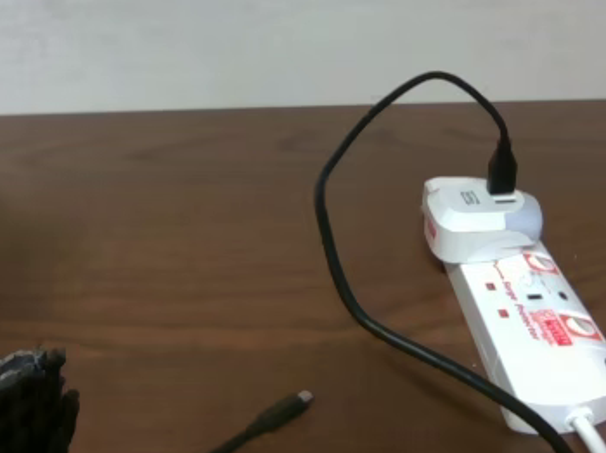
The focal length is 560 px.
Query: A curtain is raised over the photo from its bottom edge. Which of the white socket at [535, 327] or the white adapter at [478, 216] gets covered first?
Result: The white socket
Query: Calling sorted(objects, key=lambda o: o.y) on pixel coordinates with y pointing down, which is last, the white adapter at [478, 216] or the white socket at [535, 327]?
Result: The white socket
